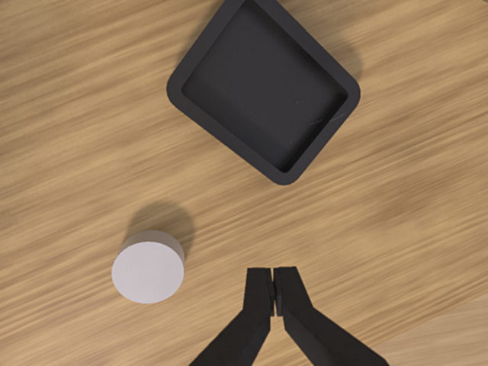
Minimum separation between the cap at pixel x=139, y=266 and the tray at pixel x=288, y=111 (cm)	7
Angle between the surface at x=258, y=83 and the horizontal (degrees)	0
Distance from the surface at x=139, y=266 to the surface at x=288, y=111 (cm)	13
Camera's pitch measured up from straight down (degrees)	18
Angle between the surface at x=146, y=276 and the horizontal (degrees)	0
